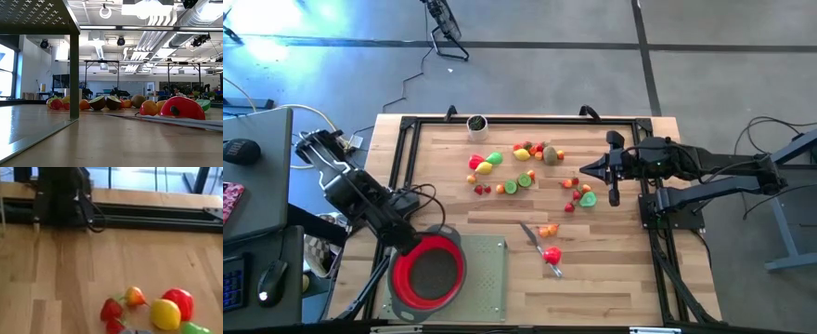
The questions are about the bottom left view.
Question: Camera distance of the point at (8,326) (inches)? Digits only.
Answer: 19.5

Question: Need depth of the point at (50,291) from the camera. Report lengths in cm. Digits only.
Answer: 56.7

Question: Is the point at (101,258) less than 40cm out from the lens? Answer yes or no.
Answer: no

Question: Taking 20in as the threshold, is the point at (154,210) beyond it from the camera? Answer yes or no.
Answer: yes

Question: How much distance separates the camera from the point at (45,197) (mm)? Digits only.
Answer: 727

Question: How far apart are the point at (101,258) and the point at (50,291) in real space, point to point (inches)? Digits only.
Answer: 5.2

